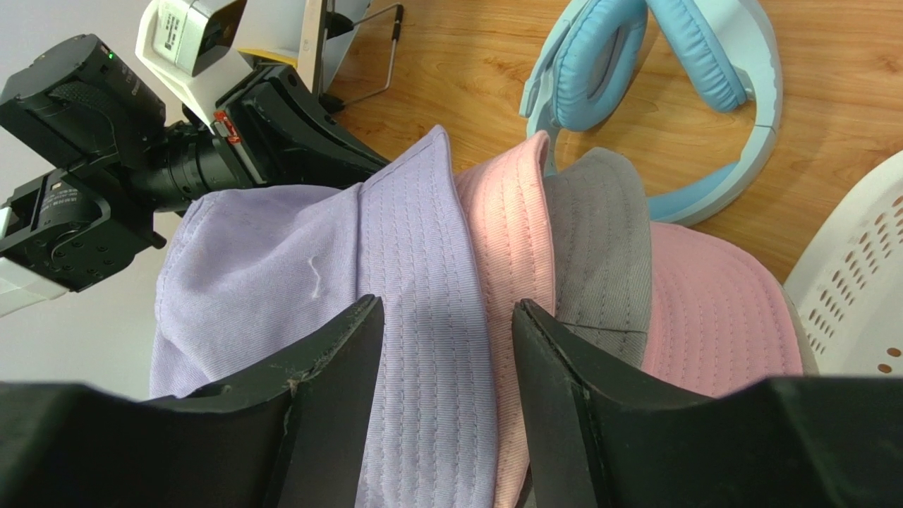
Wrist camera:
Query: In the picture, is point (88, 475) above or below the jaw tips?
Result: In the picture, point (88, 475) is below the jaw tips.
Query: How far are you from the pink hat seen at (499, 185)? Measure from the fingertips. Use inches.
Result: Around 1.9 inches to the pink hat seen at (499, 185).
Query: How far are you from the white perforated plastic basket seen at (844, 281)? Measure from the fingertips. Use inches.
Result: Around 8.6 inches to the white perforated plastic basket seen at (844, 281).
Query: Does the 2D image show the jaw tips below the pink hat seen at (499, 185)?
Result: Yes.
